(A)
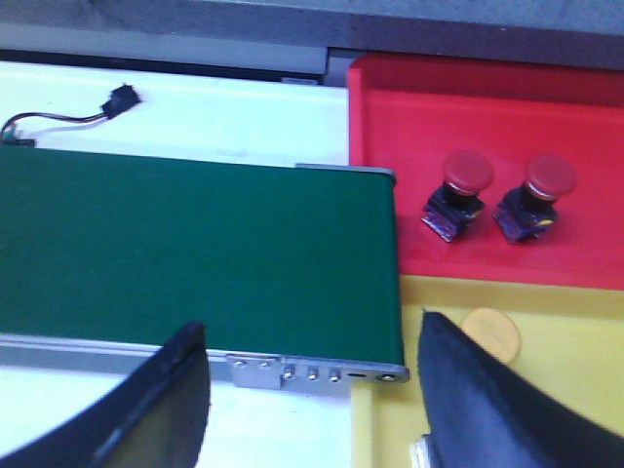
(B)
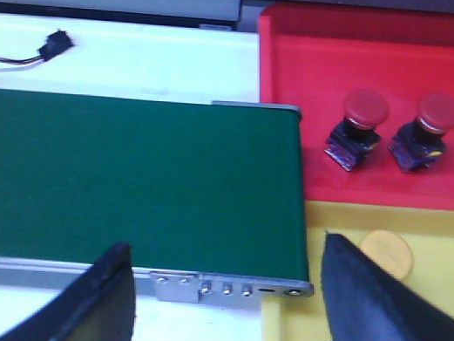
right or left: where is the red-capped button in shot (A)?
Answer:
Right.
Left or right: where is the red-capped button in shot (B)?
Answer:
Right.
